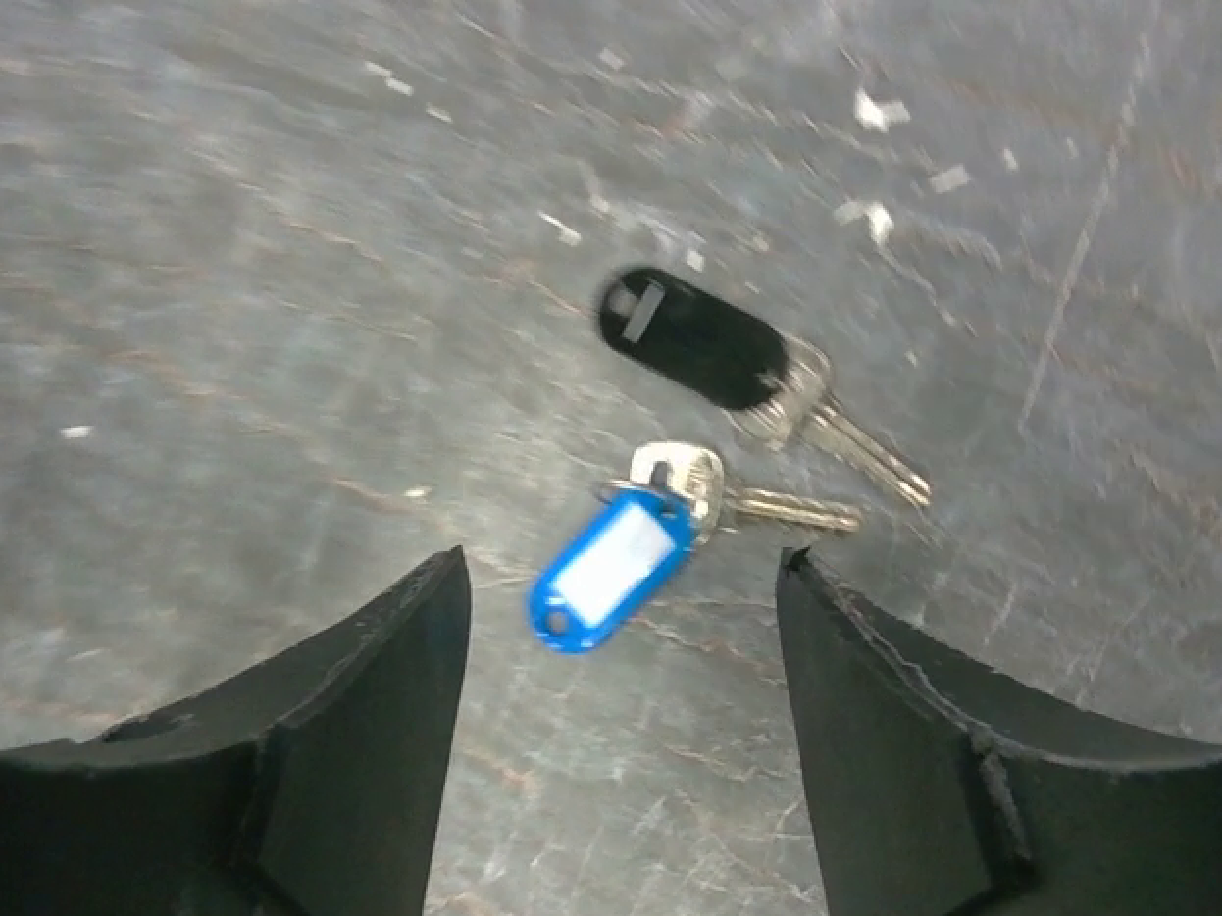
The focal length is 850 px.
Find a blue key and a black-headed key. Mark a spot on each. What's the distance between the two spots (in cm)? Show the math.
Blue key: pixel (620, 559), depth ~ 19.7 cm
Black-headed key: pixel (701, 342), depth ~ 19.7 cm
Offset across the image ~ 5.4 cm
Depth offset = 19.7 - 19.7 = 0.0 cm
Straight-line distance = sqrt(offset across the image**2 + depth offset**2) = sqrt(5.4**2 + 0.0**2) = 5.4 cm
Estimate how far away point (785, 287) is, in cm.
19.5
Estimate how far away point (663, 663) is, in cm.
20.2
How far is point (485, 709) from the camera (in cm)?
21.1
